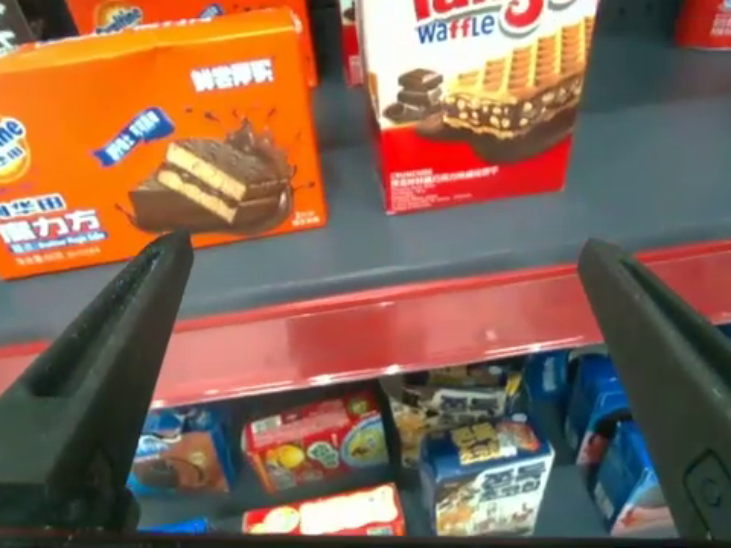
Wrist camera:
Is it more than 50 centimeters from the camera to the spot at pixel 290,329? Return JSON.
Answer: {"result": false}
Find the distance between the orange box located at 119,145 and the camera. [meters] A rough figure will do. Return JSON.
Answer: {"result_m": 0.22}
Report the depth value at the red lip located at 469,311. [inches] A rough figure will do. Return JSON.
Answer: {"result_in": 9}
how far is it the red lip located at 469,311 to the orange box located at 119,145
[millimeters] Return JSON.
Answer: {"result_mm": 171}
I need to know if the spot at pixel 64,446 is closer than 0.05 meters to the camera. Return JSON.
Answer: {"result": false}
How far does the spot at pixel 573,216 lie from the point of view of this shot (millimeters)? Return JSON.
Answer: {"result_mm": 258}
